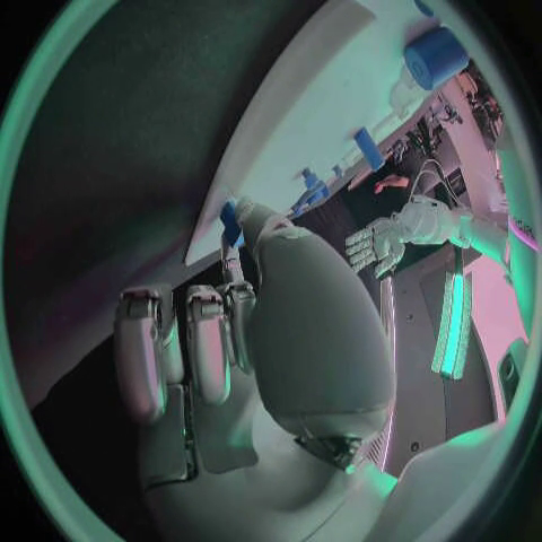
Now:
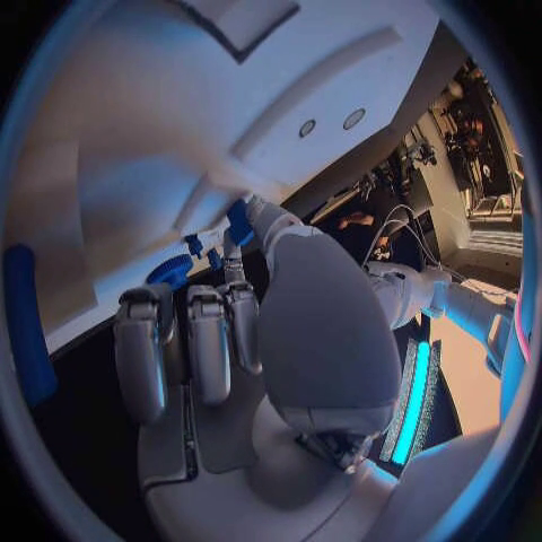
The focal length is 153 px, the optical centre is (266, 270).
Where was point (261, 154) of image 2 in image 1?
[379, 132]
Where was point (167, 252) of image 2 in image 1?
[325, 173]
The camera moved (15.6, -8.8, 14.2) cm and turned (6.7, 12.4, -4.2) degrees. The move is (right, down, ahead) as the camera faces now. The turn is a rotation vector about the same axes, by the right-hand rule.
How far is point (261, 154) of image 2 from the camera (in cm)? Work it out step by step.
In image 1: (379, 132)
Lens distortion: too large to triangulate
Depth by eye ≈ 8.1 cm
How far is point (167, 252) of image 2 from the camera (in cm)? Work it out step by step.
In image 1: (325, 173)
Lens distortion: too large to triangulate
Depth by eye ≈ 13.2 cm
